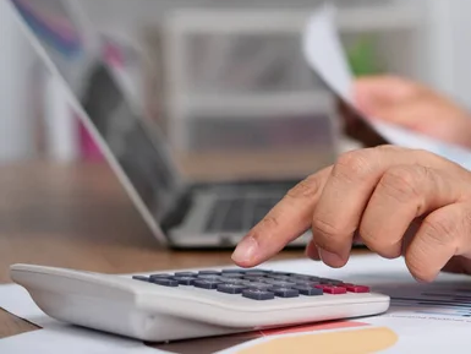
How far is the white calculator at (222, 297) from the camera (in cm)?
86.0
